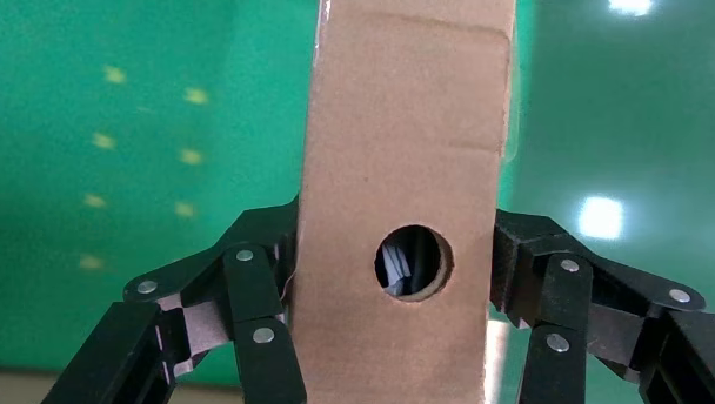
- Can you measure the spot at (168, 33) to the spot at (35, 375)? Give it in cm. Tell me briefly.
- The estimated distance from the spot at (35, 375) to the spot at (168, 33) is 31.7 cm.
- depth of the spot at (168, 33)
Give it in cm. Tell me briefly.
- The range from the camera to the spot at (168, 33) is 46.7 cm.
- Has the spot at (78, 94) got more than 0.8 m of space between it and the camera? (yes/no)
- No.
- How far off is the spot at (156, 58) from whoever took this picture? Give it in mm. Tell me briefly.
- The depth of the spot at (156, 58) is 464 mm.
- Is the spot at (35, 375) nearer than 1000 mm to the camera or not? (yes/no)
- Yes.
